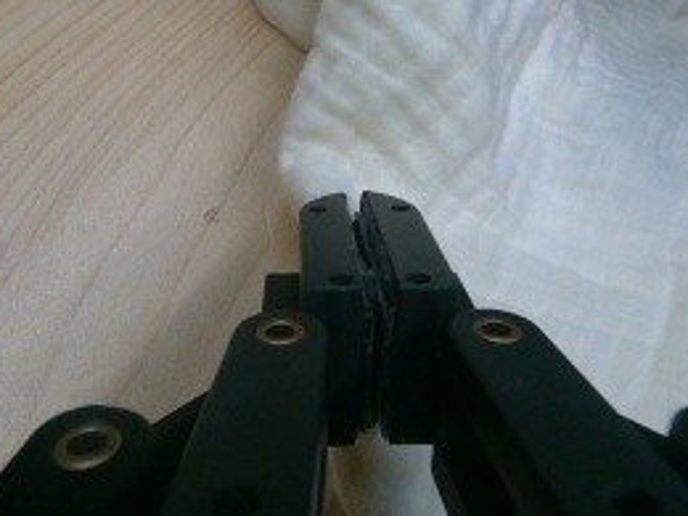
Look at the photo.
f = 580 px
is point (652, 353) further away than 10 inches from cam no
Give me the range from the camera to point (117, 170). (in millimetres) Close to 131 millimetres.
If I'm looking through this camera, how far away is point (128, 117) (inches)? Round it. 5 inches.
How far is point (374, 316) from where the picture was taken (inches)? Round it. Close to 3 inches.
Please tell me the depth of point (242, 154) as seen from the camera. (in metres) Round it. Around 0.14 metres.
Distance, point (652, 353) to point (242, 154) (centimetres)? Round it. The distance is about 10 centimetres.
